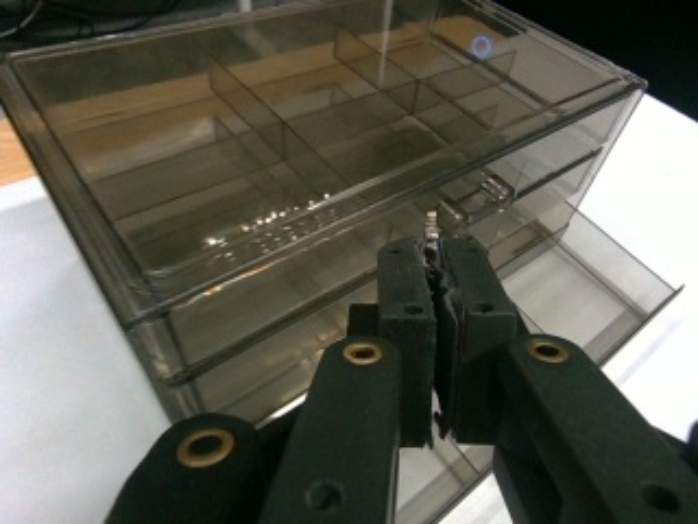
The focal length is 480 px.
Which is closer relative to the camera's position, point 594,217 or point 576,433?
point 576,433

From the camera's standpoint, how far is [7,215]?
0.848 feet

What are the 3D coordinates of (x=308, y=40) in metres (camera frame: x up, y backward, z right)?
(0.104, -0.224, -0.019)

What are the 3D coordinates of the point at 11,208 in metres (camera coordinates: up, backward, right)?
(0.028, -0.262, -0.177)

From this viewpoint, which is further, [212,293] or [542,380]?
[212,293]

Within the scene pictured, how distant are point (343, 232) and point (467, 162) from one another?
5.3 centimetres

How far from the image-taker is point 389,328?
76mm

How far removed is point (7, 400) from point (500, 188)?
210 millimetres

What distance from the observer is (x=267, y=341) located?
150 mm

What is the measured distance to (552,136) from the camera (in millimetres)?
183

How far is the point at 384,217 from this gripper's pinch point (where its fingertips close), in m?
0.04

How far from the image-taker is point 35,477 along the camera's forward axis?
180mm

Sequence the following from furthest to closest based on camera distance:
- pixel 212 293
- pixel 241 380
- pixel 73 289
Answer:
pixel 73 289 > pixel 241 380 > pixel 212 293

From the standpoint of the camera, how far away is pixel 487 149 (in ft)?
0.53

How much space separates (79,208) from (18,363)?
0.12m

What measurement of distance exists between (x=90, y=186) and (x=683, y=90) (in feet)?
2.27

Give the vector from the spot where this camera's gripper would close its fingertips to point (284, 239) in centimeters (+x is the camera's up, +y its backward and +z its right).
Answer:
(1.4, -1.4, -3.4)

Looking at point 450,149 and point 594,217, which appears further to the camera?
point 594,217

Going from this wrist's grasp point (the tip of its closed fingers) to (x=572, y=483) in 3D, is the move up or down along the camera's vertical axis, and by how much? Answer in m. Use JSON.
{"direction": "down", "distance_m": 0.017}

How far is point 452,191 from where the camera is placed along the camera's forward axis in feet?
0.52

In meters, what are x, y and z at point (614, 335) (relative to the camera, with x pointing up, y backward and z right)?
(-0.039, -0.240, 0.141)

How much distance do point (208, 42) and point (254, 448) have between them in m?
0.19

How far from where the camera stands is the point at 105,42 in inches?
7.20

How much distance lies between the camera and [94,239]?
0.12 meters

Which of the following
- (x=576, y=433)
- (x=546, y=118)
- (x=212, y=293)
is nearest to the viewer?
(x=576, y=433)

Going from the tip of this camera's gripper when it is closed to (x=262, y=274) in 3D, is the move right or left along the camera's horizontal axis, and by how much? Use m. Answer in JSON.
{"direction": "left", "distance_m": 0.040}

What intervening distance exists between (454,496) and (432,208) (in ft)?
0.37
